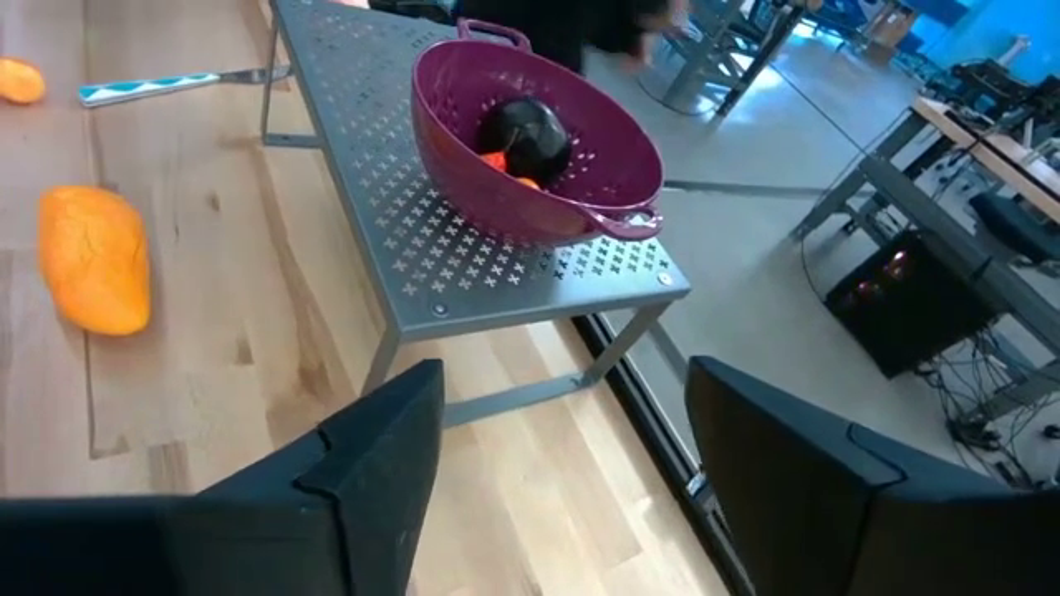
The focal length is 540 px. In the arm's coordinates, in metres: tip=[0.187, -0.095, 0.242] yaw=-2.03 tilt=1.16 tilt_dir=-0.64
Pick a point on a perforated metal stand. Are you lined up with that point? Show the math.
Perforated metal stand: at (482, 249)
Where the gripper would land if lowered straight down: below the image
Error right in the image ≈ 0.008 m
Error up in the image ≈ 0.176 m
Image right, in the arm's axes = (cos(yaw), sin(yaw)) = (cos(-2.03), sin(-2.03)) = (-0.443, -0.896)
Image up, in the arm's axes = (-sin(yaw), cos(yaw)) = (0.896, -0.443)
Move = error right × image right + error up × image up = 0.008 × (-0.443, -0.896) + 0.176 × (0.896, -0.443) = (0.154, -0.085) m
New position = tip + move = (0.187, -0.095) + (0.154, -0.085) = (0.341, -0.180) m
Distance to move = √(0.154² + (-0.085)²) = 0.176 m
Lined up (within 0.02 m)? 0.176 ≥ 0.02, so no
